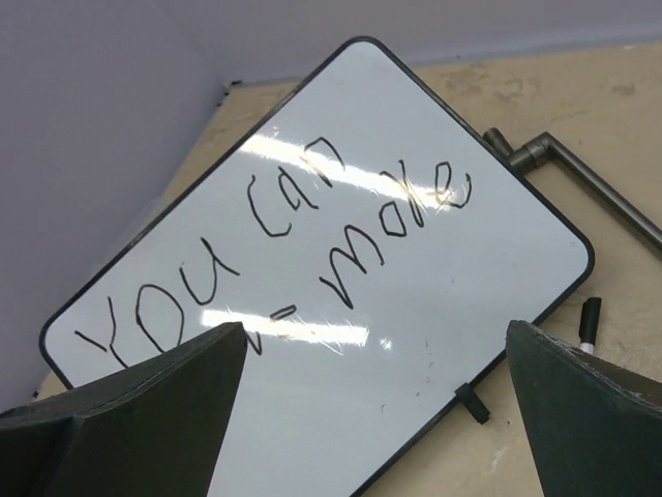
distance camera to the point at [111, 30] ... 31.5 inches
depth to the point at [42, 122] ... 29.1 inches
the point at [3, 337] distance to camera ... 28.7 inches
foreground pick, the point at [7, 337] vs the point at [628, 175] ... the point at [628, 175]
